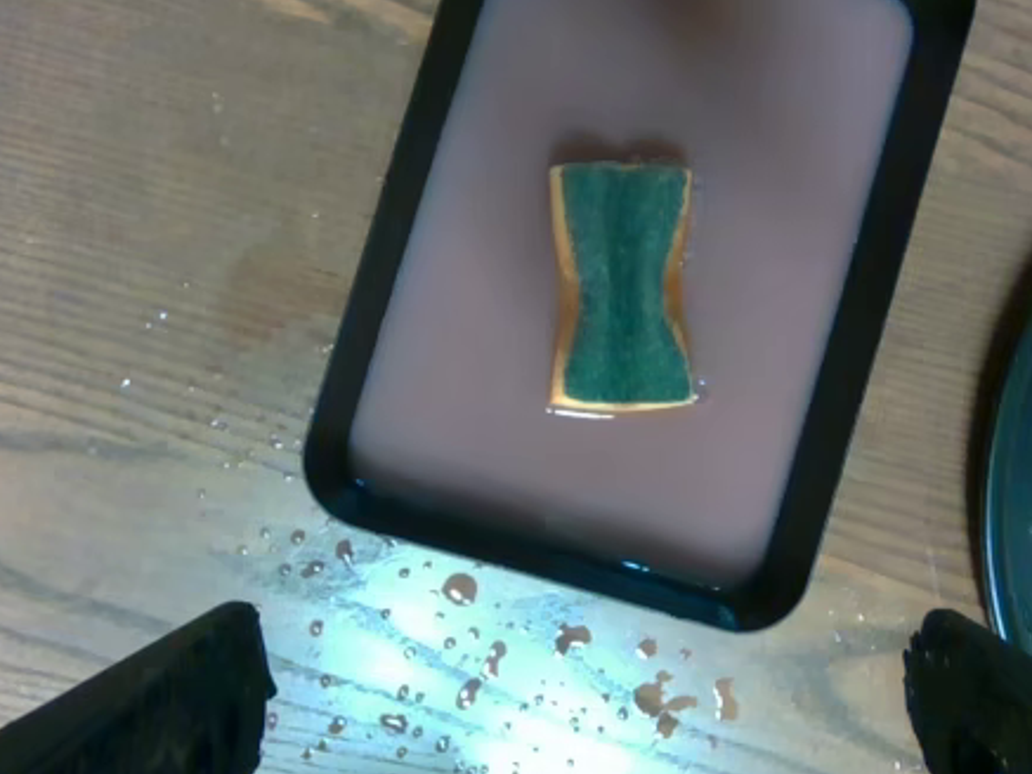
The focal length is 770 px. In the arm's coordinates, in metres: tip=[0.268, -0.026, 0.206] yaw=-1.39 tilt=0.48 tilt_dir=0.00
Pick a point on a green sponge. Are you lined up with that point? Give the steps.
Green sponge: pixel (622, 374)
Going straight down, the gripper lands at: (537, 469)
Offset right in the image ≈ 0.030 m
Offset up in the image ≈ 0.037 m
Image right, in the arm's axes = (cos(yaw), sin(yaw)) = (cos(-1.39), sin(-1.39)) = (0.180, -0.984)
Image up, in the arm's axes = (-sin(yaw), cos(yaw)) = (0.984, 0.180)
Move = offset right × image right + offset up × image up = 0.030 × (0.180, -0.984) + 0.037 × (0.984, 0.180) = (0.042, -0.023) m
New position = tip + move = (0.268, -0.026) + (0.042, -0.023) = (0.310, -0.049) m
Length of the move = √(0.042² + (-0.023)²) = 0.048 m
Lined up (within 0.02 m)? 0.048 ≥ 0.02, so no
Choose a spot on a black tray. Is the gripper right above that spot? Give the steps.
Black tray: pixel (775, 588)
Going straight down, the gripper lands at: (537, 469)
Offset right in the image ≈ 0.098 m
Offset up in the image ≈ -0.049 m
Image right, in the arm's axes = (cos(yaw), sin(yaw)) = (cos(-1.39), sin(-1.39)) = (0.180, -0.984)
Image up, in the arm's axes = (-sin(yaw), cos(yaw)) = (0.984, 0.180)
Move = offset right × image right + offset up × image up = 0.098 × (0.180, -0.984) + (-0.049) × (0.984, 0.180) = (-0.031, -0.105) m
New position = tip + move = (0.268, -0.026) + (-0.031, -0.105) = (0.237, -0.131) m
Length of the move = √((-0.031)² + (-0.105)²) = 0.109 m
Lined up (within 0.02 m)? 0.109 ≥ 0.02, so no
